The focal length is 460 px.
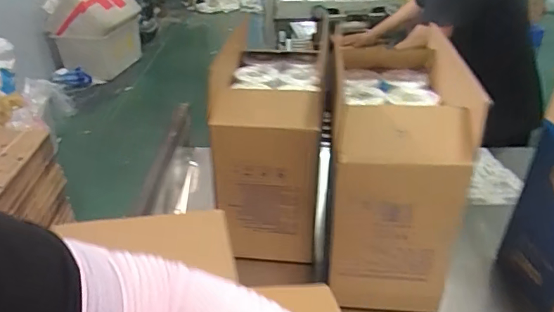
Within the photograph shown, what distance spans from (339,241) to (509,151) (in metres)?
0.888

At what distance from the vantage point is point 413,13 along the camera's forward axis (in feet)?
6.044

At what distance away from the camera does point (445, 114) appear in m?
0.710

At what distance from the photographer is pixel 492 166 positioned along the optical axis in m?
1.327

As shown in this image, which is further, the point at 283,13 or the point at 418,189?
the point at 283,13

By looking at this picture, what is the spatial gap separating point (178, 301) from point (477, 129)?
55.2 cm

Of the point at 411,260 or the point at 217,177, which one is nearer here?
the point at 411,260

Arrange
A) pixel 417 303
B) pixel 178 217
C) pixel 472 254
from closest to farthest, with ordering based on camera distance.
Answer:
pixel 178 217, pixel 417 303, pixel 472 254

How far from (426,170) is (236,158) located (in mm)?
342

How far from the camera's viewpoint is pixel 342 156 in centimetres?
72.7

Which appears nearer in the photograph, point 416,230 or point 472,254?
point 416,230

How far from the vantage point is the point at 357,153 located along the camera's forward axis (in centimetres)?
73.0

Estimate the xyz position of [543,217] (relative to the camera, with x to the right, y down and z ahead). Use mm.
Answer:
(487, 114, 867)

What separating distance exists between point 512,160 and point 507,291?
60.0cm

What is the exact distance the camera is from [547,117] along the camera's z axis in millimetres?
804

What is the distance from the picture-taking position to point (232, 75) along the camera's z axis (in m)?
1.020

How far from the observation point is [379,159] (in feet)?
2.392

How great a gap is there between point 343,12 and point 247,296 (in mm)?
1844

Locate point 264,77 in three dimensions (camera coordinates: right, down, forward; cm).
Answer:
(-2.8, -17.6, 102.1)

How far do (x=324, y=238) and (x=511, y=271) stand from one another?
379 millimetres

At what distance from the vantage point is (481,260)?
96.5 cm

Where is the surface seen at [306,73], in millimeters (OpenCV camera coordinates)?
(65, -186, 1040)

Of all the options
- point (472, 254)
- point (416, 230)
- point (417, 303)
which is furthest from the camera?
point (472, 254)
